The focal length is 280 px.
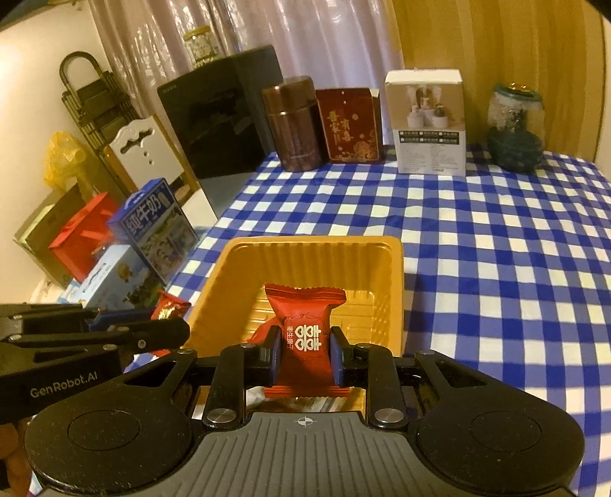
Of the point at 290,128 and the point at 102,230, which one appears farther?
the point at 102,230

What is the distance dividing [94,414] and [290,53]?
5.200 feet

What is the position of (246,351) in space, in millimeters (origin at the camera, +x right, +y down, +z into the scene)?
(-20, 30, 95)

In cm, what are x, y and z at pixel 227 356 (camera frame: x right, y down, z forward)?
(-2.5, 3.0, 8.8)

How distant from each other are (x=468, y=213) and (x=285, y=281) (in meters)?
0.297

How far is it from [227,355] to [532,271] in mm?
376

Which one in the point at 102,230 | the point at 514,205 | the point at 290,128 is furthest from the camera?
the point at 102,230

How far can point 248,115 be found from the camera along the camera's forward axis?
2.362ft

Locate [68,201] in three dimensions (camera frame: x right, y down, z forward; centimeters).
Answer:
(-114.6, -30.6, 100.9)

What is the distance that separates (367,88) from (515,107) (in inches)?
10.86

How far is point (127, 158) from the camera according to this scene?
107.3cm

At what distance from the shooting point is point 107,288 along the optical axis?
0.654 metres

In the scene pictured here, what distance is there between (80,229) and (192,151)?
53.8 cm

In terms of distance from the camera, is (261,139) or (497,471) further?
(261,139)

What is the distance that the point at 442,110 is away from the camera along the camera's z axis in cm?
38.1

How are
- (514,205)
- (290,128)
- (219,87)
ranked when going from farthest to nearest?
1. (219,87)
2. (290,128)
3. (514,205)

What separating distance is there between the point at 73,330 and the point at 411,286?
34.3cm

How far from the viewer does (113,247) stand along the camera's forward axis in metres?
0.750

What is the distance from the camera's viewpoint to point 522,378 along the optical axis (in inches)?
8.12

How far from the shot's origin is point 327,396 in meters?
0.125

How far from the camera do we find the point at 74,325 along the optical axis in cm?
14.4

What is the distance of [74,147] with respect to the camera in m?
1.215
